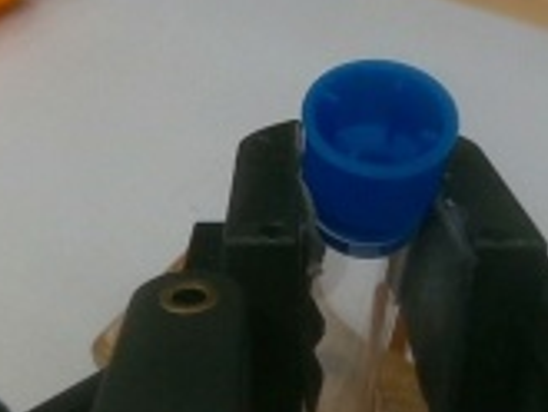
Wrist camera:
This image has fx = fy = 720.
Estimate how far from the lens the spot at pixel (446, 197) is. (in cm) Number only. 8.4
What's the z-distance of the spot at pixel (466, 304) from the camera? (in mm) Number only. 77
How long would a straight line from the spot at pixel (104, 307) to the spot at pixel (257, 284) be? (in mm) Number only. 198
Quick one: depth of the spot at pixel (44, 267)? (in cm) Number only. 27.6
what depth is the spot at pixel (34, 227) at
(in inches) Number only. 11.4
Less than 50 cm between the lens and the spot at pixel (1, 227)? yes
